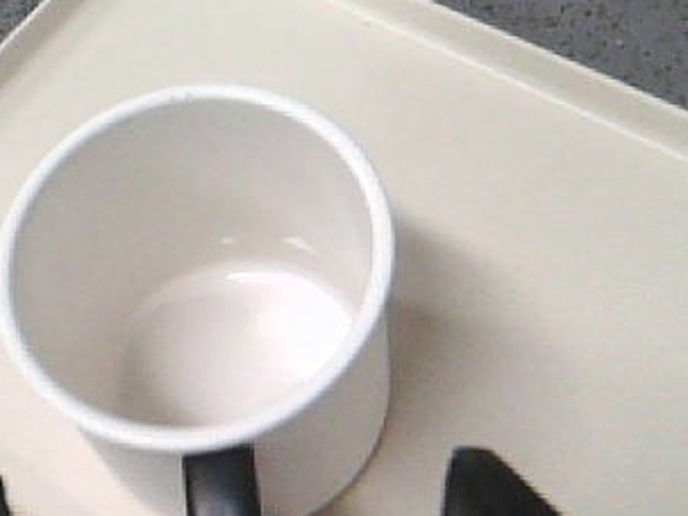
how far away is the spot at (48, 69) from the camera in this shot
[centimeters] roughly 40.0cm
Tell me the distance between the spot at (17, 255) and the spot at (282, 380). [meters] roughly 0.098m
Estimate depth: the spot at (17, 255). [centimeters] roughly 26.2cm
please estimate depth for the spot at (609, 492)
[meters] roughly 0.309m
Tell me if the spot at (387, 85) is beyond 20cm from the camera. yes
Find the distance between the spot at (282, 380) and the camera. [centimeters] roughly 33.0cm
